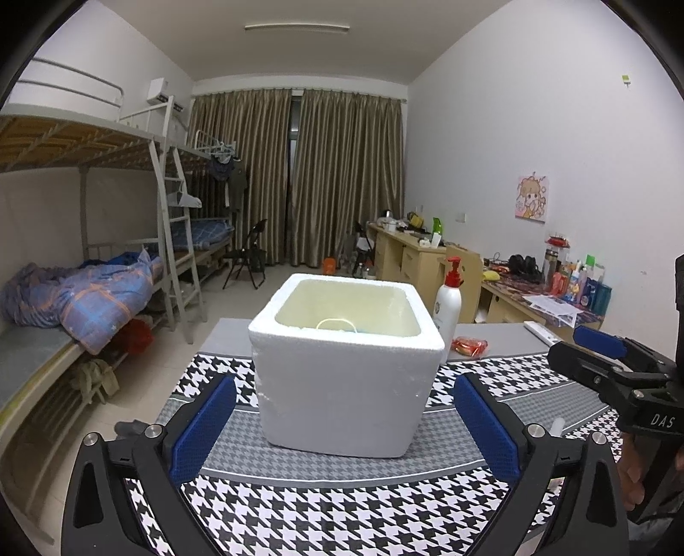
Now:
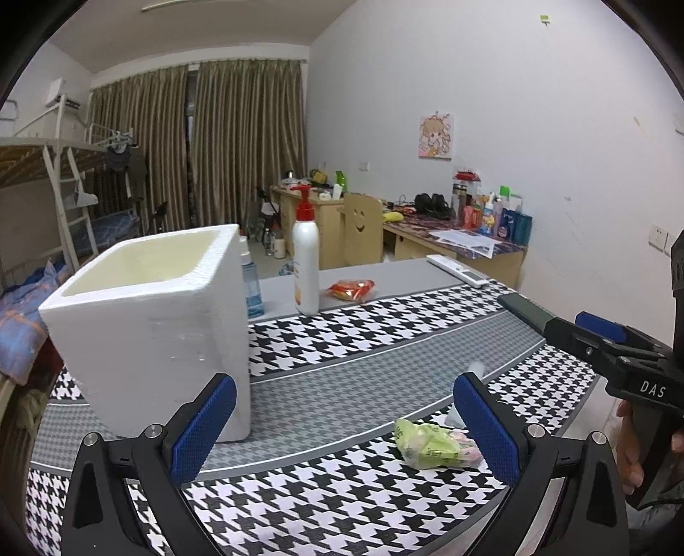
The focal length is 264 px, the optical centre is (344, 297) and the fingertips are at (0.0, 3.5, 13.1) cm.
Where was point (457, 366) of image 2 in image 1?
[545, 419]
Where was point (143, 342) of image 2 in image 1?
[373, 379]
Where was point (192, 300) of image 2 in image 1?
[433, 356]
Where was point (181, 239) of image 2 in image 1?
[363, 288]
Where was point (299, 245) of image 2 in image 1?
[445, 306]
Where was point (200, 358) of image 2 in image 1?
[415, 395]
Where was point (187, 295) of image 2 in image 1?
[431, 353]
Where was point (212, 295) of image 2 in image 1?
[441, 354]
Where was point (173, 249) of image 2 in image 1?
[353, 294]
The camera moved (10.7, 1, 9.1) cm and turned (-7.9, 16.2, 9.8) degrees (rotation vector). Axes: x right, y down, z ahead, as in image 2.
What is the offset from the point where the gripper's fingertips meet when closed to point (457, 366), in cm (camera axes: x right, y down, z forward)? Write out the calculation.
Same point in image 1: (545, 419)
Lens distortion: too large to triangulate
Depth by eye: about 31.6 cm
Right of the camera: about 14.8 cm
Down from the camera: about 9.0 cm
Offset = (right, down, depth) - fingertips = (14.8, 9.0, 31.6) - (0.0, 3.5, 13.1) = (14.8, 5.5, 18.5) cm
If I closed now, would that point be between the fingertips? no
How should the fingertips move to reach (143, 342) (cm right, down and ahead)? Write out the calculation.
Same point in image 1: (373, 379)
Lens distortion: too large to triangulate
Depth by eye: about 13.7 cm
Right of the camera: about -13.5 cm
Down from the camera: about 3.0 cm
Offset = (right, down, depth) - fingertips = (-13.5, 3.0, 13.7) - (0.0, 3.5, 13.1) = (-13.5, -0.5, 0.6) cm
If I closed now, would that point be between the fingertips? no
